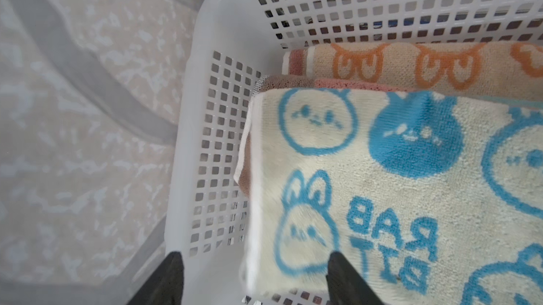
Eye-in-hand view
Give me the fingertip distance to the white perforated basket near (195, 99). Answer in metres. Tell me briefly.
Around 0.139 meters, I'd say.

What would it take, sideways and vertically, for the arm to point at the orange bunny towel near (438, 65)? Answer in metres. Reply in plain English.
Needs 0.131 meters right and 0.047 meters up to point at the orange bunny towel near (438, 65).

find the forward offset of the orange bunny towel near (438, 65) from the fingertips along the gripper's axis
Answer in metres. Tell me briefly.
About 0.111 meters.

